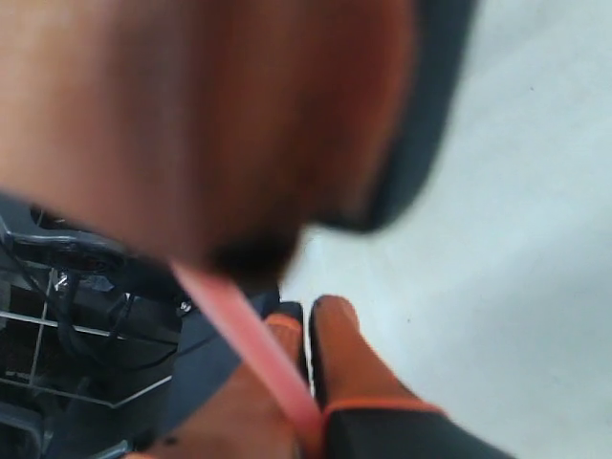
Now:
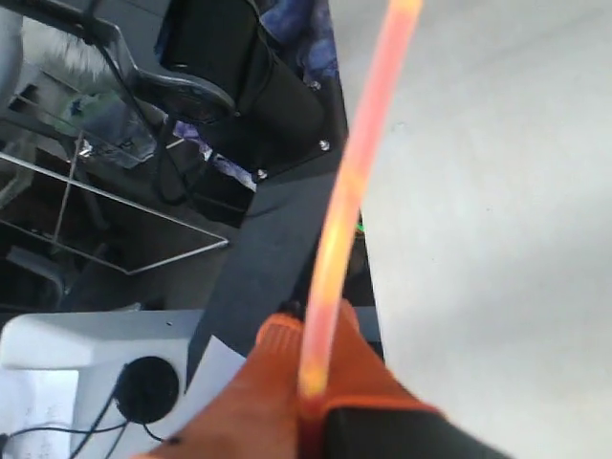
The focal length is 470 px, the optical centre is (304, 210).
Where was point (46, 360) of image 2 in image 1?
out of view
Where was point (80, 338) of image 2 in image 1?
out of view
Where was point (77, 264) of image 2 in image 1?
[58, 405]
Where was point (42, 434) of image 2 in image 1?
out of view
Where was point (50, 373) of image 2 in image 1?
out of view
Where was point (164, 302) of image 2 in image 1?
[153, 433]
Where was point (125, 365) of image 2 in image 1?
out of view
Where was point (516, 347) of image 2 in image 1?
out of view
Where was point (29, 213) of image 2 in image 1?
[4, 359]
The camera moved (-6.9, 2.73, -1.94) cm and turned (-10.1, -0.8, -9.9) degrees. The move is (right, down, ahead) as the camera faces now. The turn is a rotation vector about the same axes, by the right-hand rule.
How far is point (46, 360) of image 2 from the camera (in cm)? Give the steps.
Match in image 1: out of view, so can't triangulate
Depth ≈ 50.4 cm
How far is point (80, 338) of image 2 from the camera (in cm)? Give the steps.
Match in image 1: out of view, so can't triangulate
Depth ≈ 51.8 cm
